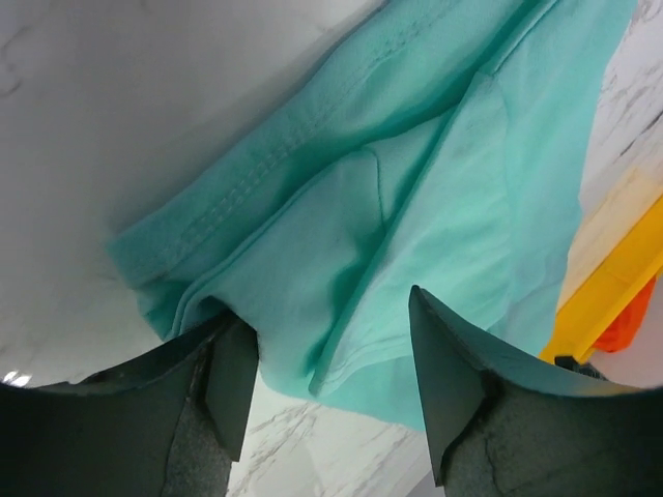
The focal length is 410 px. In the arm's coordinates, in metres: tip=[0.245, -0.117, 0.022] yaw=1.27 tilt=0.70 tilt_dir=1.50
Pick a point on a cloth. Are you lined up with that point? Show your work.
Cloth: at (422, 165)
Spot straight below the gripper: (331, 299)
Gap right in the image: about 0.042 m
Gap up in the image: about 0.040 m
Image right, in the arm's axes = (cos(yaw), sin(yaw)) = (cos(1.27), sin(1.27)) = (0.296, 0.955)
Image up, in the arm's axes = (-sin(yaw), cos(yaw)) = (-0.955, 0.296)
Move = gap right * image right + gap up * image up = 0.042 * (0.296, 0.955) + 0.040 * (-0.955, 0.296) = (-0.026, 0.052) m
Goal = tip + move = (0.245, -0.117) + (-0.026, 0.052) = (0.219, -0.065) m
Length of the move = sqrt((-0.026)^2 + 0.052^2) = 0.058 m
Lined up (within 0.02 m)? 0.058 >= 0.02, so no
